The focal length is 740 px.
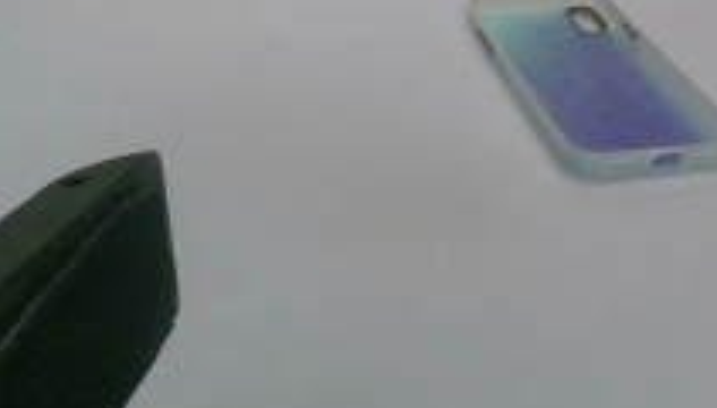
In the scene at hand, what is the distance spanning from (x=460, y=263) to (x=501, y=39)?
0.153 m

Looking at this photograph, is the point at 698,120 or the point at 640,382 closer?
the point at 640,382

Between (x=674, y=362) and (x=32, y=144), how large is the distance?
0.228m

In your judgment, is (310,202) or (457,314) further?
(310,202)

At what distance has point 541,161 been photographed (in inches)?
10.54

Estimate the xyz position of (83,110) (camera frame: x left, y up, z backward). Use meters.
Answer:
(0.106, 0.037, -0.296)

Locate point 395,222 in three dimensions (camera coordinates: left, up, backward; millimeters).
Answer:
(-13, -6, -243)

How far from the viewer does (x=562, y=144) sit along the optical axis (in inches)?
10.48

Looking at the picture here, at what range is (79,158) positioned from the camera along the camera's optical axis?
27.1 cm

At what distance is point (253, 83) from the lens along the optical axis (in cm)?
31.2

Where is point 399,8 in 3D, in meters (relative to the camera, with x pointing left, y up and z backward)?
(-0.021, 0.101, -0.371)

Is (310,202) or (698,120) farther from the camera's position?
(698,120)

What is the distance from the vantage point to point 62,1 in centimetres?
37.1

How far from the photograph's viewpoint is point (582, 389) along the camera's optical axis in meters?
0.190

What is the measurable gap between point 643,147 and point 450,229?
3.52 inches

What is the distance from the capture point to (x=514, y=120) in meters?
0.290

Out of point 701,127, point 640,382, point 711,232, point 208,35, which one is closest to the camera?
point 640,382

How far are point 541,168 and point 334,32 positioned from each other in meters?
0.136

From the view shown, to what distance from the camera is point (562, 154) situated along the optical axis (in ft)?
0.868

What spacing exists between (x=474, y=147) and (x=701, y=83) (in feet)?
0.399

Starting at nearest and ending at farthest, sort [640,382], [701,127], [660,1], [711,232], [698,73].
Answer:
[640,382] → [711,232] → [701,127] → [698,73] → [660,1]

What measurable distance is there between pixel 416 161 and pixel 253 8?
0.149m

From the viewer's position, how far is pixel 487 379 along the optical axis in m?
0.193
